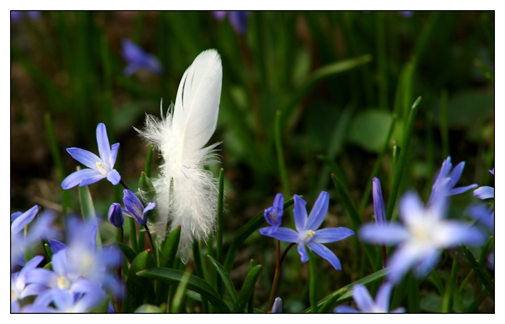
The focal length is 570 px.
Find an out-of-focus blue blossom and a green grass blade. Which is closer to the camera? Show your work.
Out-of-focus blue blossom: at (419, 235), depth ≈ 16.8 cm
Green grass blade: at (402, 159), depth ≈ 22.5 cm
Compare the depths: 16.8 < 22.5
Answer: out-of-focus blue blossom
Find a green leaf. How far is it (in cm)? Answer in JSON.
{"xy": [190, 286], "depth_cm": 21.2}
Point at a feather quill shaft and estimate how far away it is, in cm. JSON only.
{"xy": [187, 154], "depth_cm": 22.4}
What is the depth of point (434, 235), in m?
0.17
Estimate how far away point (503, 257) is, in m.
0.23
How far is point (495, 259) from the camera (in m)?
0.23
